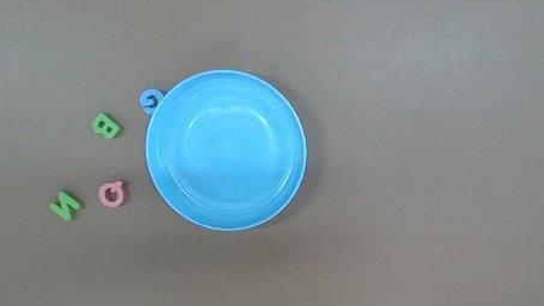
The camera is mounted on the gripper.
The speckled medium blue round plate seen at (226, 150) has a width of 20 centimeters.
